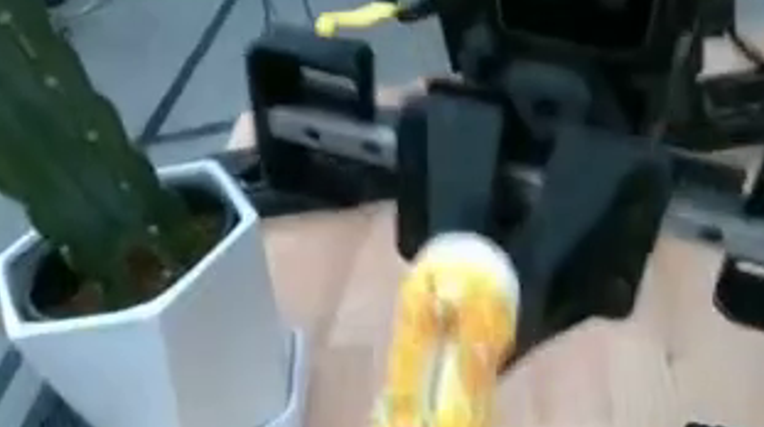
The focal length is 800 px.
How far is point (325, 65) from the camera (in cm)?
23.7
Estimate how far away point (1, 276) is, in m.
0.39
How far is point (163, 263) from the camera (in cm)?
39.5
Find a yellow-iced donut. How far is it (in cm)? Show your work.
Position in the image: (448, 359)
Opposite edges: (390, 345), (500, 367)
Size in the image = √((500 − 390)² + (367 − 345)²) = 112 px
Physical size ≈ 2.3 cm
Depth = focal length × physical size ÷ size in the image = 800 × 2.3 ÷ 112 = 16.4 cm
